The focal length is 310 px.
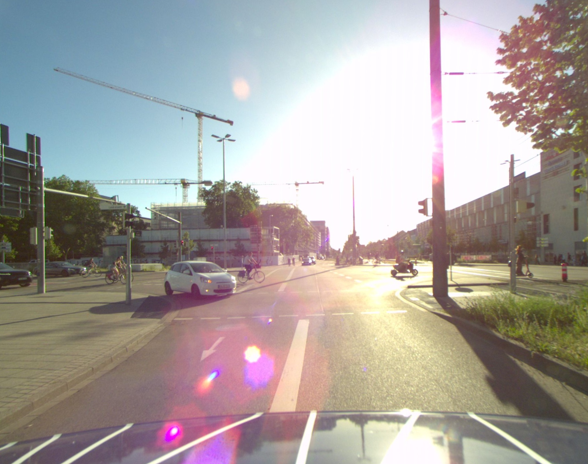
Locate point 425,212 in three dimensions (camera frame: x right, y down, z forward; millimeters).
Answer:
(4317, -605, 9767)

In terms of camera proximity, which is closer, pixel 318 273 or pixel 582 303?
pixel 582 303

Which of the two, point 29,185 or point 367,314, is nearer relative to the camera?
point 367,314

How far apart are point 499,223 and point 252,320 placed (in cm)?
8184

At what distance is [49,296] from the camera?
15.4 m

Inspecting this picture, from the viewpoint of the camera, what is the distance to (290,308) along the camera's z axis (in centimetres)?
968

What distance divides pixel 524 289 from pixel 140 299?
15.6m

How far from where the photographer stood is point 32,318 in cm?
925

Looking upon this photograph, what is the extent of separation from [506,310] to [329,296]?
646 cm

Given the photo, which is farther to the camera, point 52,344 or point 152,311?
point 152,311

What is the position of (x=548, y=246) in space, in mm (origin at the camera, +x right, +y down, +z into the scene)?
(44081, 2495, 50073)

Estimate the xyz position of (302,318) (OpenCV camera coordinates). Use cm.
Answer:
(26, 233, 797)

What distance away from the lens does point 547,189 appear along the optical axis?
54.7 metres

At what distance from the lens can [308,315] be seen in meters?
8.48

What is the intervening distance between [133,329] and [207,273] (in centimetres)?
627

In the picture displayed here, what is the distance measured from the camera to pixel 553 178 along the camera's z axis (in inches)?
2096

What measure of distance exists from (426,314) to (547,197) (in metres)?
64.9

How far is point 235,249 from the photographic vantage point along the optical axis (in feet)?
220

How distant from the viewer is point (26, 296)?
50.2ft

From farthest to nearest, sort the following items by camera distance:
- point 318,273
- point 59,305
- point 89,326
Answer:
point 318,273, point 59,305, point 89,326

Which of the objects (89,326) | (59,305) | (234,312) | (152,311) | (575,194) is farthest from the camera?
(575,194)

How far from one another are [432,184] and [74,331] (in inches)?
425

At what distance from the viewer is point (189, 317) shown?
29.6ft
